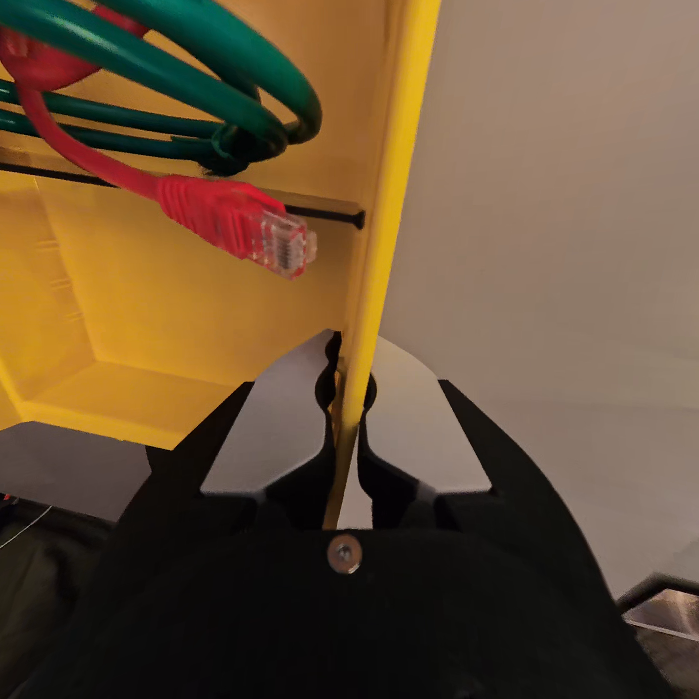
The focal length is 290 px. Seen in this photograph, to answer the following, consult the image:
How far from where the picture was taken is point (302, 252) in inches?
2.46

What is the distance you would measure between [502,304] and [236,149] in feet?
0.467

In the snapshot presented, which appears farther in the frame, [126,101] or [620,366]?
[620,366]

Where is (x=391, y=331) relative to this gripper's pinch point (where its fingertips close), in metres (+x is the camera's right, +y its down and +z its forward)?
(0.027, -0.004, 0.032)

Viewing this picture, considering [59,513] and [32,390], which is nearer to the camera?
[32,390]

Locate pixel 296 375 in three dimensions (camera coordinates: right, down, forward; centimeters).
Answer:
(-1.8, 0.9, 9.8)

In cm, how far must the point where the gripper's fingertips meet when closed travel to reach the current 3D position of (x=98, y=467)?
30.9

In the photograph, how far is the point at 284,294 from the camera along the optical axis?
0.173 meters

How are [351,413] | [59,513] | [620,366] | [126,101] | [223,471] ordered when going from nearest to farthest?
[223,471], [351,413], [126,101], [620,366], [59,513]

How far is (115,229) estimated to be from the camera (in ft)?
0.547

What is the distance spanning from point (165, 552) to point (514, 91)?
7.37 inches

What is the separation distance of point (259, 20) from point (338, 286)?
0.112 meters

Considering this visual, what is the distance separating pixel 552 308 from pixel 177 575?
185mm

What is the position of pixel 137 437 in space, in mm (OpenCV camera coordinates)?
(-130, 54, 179)

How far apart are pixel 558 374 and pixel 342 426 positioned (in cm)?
15.0

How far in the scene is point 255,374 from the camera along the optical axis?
0.201 m

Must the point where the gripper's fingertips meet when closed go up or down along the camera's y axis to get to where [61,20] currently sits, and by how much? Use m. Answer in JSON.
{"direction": "up", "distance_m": 0.039}

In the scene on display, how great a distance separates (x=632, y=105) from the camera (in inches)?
4.60

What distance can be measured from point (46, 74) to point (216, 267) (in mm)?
107

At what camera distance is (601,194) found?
132mm

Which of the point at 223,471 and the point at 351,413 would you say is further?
the point at 351,413

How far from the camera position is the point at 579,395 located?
17.8cm

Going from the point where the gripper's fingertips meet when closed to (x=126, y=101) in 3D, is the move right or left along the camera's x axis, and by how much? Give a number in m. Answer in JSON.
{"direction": "left", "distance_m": 0.095}

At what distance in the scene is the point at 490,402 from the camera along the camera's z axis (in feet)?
0.623

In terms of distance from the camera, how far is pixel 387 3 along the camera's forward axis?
0.099 metres

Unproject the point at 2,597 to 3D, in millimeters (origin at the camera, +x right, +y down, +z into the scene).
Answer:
(-400, 285, 338)

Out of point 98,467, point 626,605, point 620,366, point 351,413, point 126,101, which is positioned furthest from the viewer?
point 626,605
